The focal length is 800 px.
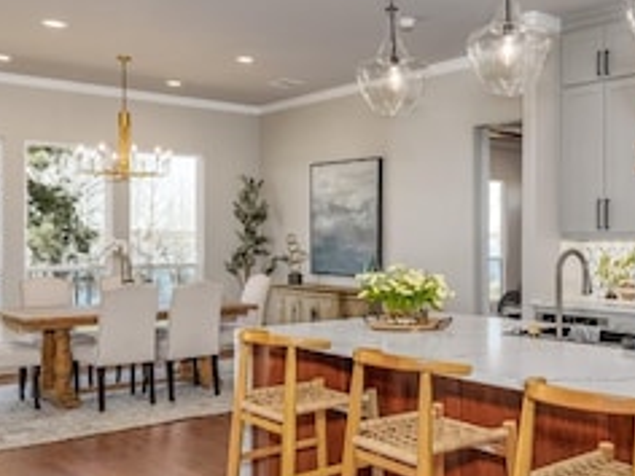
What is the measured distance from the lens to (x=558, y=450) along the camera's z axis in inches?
106

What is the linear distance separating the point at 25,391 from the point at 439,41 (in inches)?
166

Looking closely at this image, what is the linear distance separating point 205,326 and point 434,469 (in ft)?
13.8

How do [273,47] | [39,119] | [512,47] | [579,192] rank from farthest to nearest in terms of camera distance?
[39,119], [273,47], [579,192], [512,47]

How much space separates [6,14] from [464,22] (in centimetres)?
313

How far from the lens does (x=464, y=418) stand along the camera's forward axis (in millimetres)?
3037

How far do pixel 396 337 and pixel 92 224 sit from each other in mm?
5939

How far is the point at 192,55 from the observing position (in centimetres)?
701

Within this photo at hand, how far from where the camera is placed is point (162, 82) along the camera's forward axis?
27.3 ft

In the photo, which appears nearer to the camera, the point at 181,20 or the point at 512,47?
the point at 512,47

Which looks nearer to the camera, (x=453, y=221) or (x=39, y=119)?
(x=453, y=221)

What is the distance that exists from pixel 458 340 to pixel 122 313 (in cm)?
355

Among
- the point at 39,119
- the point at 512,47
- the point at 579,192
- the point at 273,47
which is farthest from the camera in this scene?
the point at 39,119

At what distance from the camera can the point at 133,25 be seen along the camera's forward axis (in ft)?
20.0

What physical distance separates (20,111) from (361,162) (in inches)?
128

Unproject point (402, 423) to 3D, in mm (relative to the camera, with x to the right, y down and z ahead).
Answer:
(313, 657, 2830)

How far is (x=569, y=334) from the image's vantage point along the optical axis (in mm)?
3184

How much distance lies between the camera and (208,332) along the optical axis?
6726 millimetres

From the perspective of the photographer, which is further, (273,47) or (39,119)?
(39,119)

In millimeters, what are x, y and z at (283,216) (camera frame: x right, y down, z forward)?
(-310, -240, 9186)

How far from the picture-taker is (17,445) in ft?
17.6

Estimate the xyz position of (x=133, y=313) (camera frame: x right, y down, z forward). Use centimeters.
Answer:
(-129, 55, 623)

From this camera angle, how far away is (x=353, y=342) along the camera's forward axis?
323 centimetres
